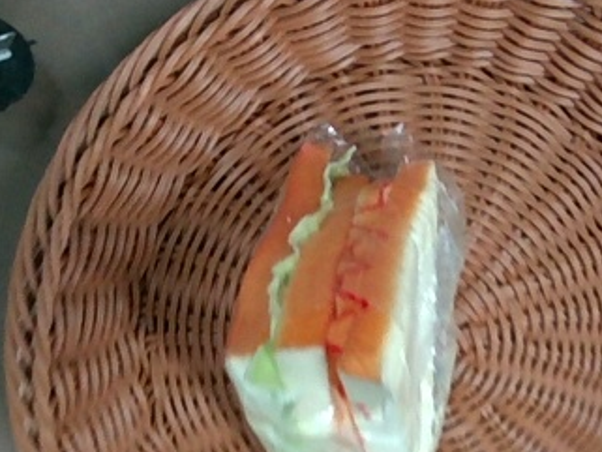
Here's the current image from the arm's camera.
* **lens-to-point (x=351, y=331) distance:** 18 centimetres
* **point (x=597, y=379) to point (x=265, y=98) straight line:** 18 centimetres
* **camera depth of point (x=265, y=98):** 28 centimetres
